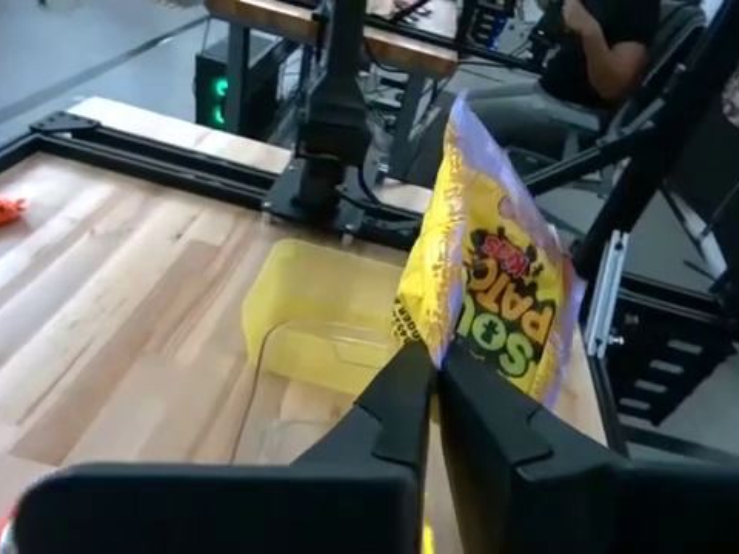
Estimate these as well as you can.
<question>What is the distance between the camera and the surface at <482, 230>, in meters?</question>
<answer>0.125 m</answer>
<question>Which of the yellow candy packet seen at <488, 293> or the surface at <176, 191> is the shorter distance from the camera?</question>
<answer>the yellow candy packet seen at <488, 293></answer>
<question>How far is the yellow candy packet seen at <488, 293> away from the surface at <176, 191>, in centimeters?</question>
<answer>61.6 cm</answer>
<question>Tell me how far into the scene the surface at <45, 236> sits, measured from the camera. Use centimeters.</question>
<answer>54.6 cm</answer>
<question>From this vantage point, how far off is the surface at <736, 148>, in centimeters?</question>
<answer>284.2 cm</answer>
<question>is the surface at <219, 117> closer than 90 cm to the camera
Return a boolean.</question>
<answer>false</answer>
